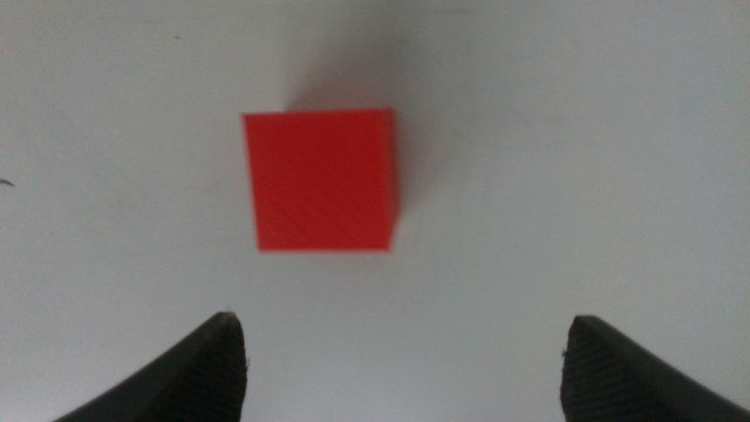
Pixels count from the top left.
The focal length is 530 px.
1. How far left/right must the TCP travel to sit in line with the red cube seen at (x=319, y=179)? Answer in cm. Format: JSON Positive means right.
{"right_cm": -2.5}
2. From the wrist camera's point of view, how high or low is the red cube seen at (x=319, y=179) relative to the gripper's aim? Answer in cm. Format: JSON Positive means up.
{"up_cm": 2.0}
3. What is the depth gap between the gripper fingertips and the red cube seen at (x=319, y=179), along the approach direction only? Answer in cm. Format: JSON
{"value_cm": 7.1}
